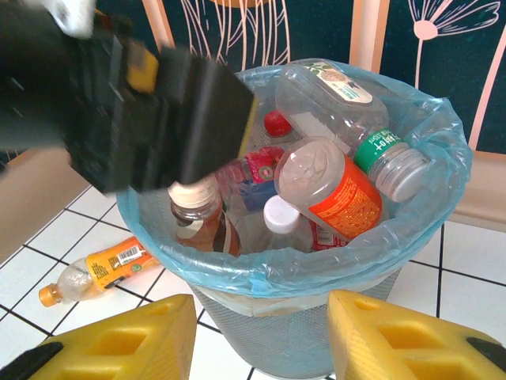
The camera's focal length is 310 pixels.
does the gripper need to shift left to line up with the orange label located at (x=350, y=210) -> no
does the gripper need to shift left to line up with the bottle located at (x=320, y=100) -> no
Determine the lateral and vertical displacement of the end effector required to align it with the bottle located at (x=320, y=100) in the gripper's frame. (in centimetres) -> 5.8 centimetres right, 2.1 centimetres up
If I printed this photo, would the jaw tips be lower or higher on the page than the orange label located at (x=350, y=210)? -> lower
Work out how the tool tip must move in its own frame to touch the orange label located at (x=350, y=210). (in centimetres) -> 6.8 centimetres right, 3.9 centimetres down, 12.8 centimetres forward
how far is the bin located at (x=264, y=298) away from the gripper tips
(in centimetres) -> about 7.9 centimetres
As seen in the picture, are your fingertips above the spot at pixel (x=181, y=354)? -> yes
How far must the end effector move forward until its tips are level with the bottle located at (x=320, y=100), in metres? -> about 0.221 metres
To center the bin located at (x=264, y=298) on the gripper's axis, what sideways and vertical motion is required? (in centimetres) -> 0.4 centimetres right, 5.4 centimetres down
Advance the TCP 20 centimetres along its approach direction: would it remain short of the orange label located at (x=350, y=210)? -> no
